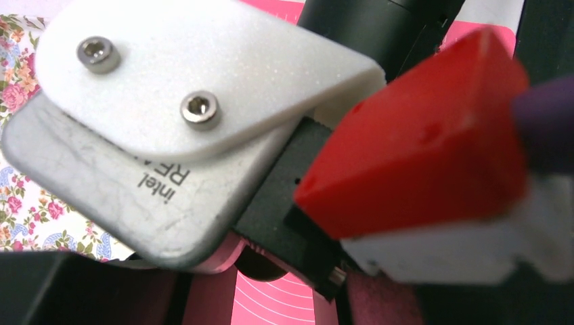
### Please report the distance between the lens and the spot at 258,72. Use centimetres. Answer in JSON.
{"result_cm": 4.4}

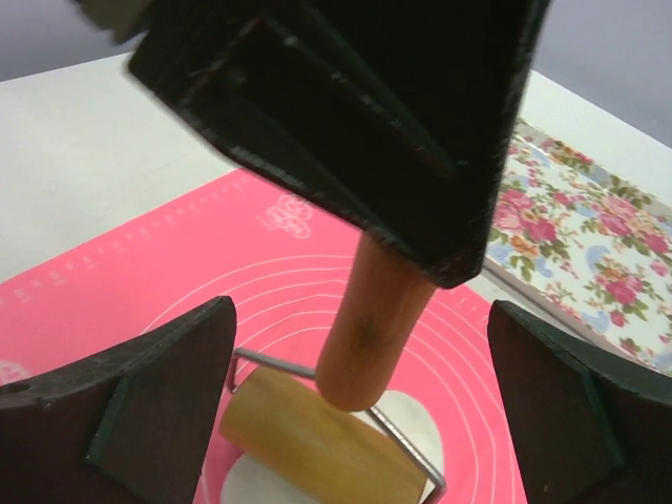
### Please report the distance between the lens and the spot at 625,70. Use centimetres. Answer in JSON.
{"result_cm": 56.6}

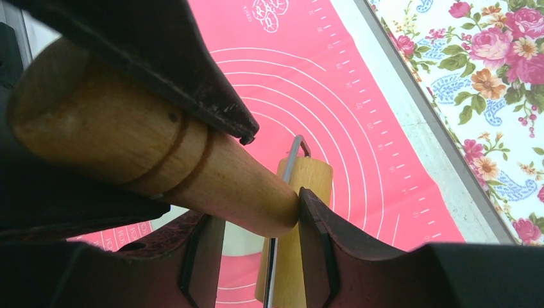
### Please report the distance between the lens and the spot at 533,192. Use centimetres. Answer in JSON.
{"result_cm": 19.6}

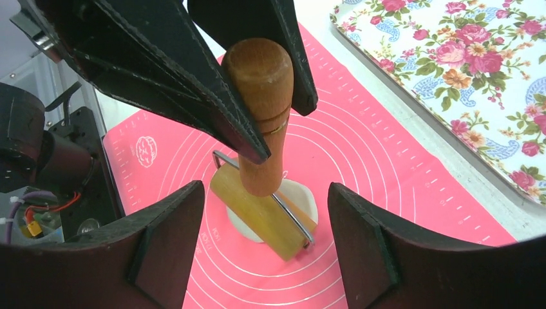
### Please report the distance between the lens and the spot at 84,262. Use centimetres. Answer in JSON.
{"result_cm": 5.2}

